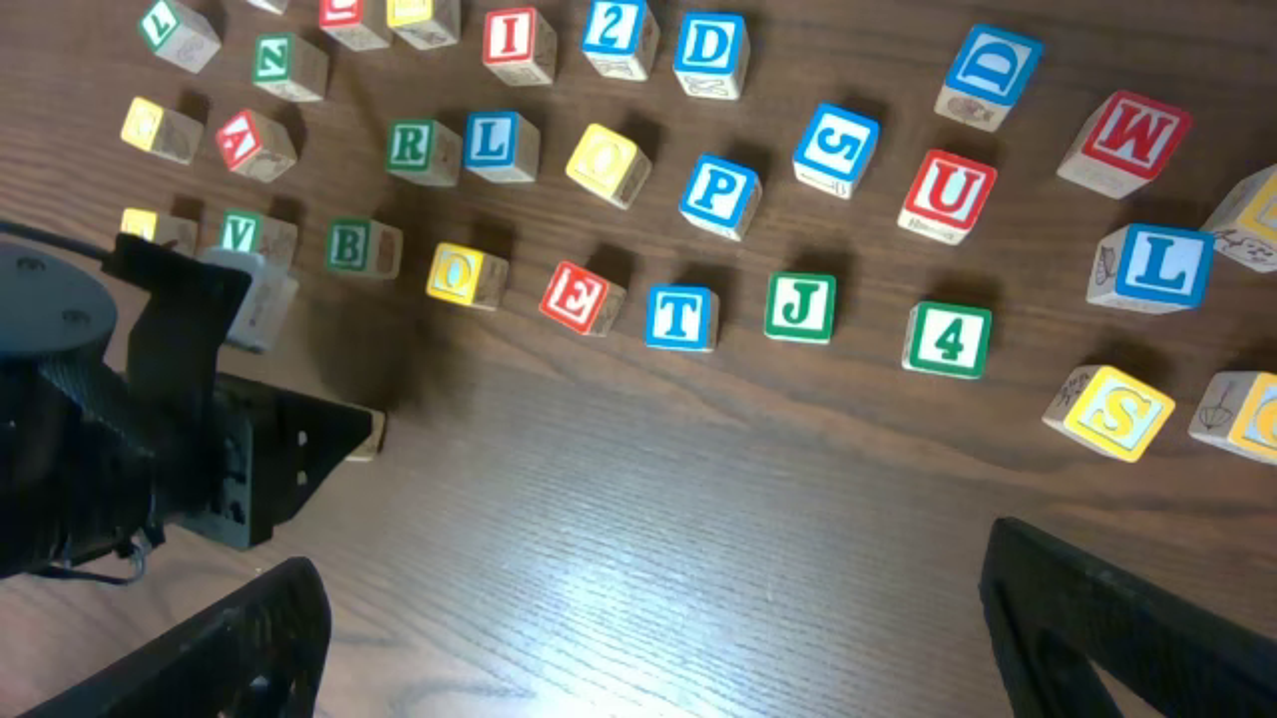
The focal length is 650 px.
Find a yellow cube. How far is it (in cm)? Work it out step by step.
Location: (609, 166)
Endpoints: (577, 147), (641, 183)
Size in the image = √((641 − 577)² + (183 − 147)²) = 73 px
Real size ≈ 3.8 cm
Distance = focal length × real size ÷ size in the image = 650 × 3.8 ÷ 73 = 33.8 cm
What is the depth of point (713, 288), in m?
0.341
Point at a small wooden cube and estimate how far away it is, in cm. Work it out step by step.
Location: (1110, 411)
Endpoints: (1089, 448), (1128, 376)
Size in the image = √((1128 − 1089)² + (448 − 376)²) = 82 px
Real size ≈ 3.3 cm
Distance = focal length × real size ÷ size in the image = 650 × 3.3 ÷ 82 = 26.2 cm
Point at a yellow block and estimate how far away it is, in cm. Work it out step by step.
Location: (459, 262)
Endpoints: (447, 299), (462, 247)
Size in the image = √((462 − 447)² + (299 − 247)²) = 54 px
Real size ≈ 2.9 cm
Distance = focal length × real size ÷ size in the image = 650 × 2.9 ÷ 54 = 34.9 cm
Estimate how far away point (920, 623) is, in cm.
30.7
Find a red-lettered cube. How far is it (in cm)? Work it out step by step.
Location: (946, 198)
Endpoints: (914, 183), (980, 212)
Size in the image = √((980 − 914)² + (212 − 183)²) = 72 px
Real size ≈ 3.0 cm
Distance = focal length × real size ÷ size in the image = 650 × 3.0 ÷ 72 = 27.1 cm
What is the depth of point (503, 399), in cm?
37.5
